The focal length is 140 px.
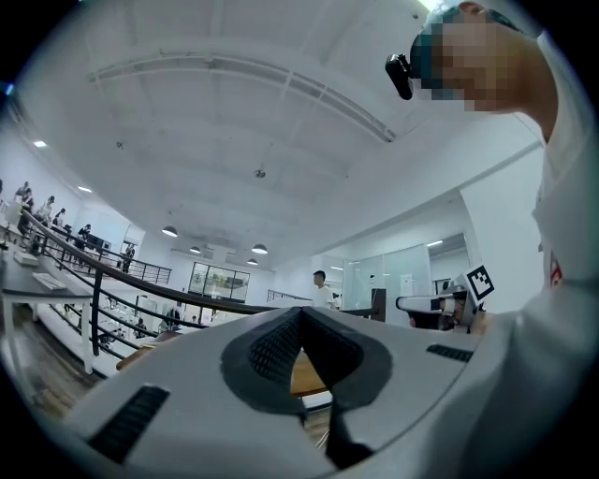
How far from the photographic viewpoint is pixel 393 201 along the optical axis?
172.0cm

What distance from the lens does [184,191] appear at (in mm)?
3776

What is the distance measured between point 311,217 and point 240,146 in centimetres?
266.3

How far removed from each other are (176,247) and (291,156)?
7.65 metres

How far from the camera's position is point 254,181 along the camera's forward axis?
11.596 feet

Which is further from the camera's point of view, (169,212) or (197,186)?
(169,212)

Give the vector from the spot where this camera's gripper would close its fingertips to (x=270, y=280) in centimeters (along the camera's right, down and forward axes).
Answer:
(-167.1, 234.0, 771.3)

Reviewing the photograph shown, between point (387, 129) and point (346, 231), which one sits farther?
point (346, 231)

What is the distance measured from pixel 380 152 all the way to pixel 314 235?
241.7cm

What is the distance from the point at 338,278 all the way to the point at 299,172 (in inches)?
149.54

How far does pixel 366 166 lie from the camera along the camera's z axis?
7.692ft

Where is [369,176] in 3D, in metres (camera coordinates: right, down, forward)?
(1.229, -1.108, 2.245)

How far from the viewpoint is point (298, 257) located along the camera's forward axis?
4.56m

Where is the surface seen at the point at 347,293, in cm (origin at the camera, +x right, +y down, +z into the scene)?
(164.5, 189.5, 456.0)

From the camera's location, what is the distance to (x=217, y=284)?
6979 mm

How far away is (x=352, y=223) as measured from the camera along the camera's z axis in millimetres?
2466

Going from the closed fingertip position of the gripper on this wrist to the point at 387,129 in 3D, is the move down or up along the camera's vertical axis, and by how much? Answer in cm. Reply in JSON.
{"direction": "up", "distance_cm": 173.4}

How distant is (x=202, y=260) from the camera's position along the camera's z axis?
685.2 centimetres

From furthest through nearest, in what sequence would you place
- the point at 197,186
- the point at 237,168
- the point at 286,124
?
the point at 197,186 > the point at 237,168 > the point at 286,124

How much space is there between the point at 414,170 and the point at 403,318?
3354mm

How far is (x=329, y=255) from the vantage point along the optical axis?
5010 mm

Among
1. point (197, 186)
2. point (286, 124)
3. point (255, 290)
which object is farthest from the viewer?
point (255, 290)

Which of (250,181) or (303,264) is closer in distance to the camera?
(250,181)

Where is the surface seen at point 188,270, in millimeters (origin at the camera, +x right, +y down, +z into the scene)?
(-6111, 1778, 6486)

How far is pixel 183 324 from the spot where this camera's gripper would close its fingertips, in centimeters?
133.6

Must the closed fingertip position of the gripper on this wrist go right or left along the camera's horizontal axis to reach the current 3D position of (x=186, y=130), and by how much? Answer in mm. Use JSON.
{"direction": "left", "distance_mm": 2327}

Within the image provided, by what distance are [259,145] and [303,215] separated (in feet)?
8.90
